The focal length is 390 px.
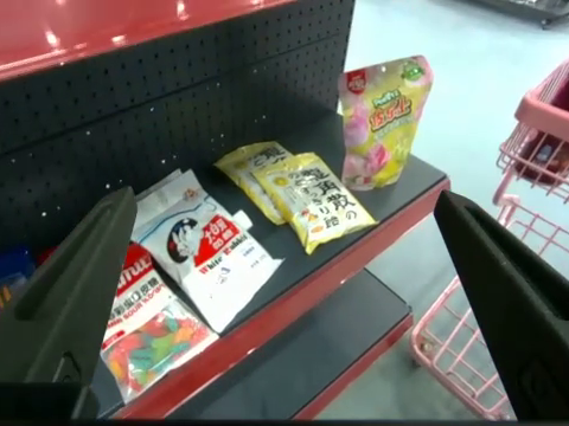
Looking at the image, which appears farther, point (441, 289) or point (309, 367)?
point (441, 289)

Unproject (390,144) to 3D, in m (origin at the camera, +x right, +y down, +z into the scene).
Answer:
(0.174, -0.111, 0.653)

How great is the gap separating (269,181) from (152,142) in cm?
19.9

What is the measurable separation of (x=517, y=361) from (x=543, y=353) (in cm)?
1.0

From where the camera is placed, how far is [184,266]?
50.3cm

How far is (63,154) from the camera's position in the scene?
514 mm

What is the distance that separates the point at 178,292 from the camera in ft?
1.675

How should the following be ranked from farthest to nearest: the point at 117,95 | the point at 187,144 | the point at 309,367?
the point at 309,367, the point at 187,144, the point at 117,95

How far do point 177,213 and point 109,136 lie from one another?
149mm

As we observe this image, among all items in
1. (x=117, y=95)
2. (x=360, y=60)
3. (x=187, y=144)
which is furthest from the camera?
(x=360, y=60)

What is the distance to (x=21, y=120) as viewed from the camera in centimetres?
45.8

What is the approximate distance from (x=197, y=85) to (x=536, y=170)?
0.502m

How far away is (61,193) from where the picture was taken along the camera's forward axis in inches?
21.21

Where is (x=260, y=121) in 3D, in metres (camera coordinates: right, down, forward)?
(-0.047, -0.172, 0.732)

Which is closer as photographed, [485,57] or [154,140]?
[154,140]

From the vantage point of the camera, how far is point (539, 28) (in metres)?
2.792

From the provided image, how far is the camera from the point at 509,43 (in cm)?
263.5

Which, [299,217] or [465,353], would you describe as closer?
[299,217]

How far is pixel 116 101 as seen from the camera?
1.723 feet

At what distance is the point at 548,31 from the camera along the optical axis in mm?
2775

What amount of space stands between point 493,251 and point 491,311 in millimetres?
16

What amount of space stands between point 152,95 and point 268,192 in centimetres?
23.2

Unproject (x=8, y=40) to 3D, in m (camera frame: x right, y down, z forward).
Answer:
(-0.118, -0.074, 0.158)
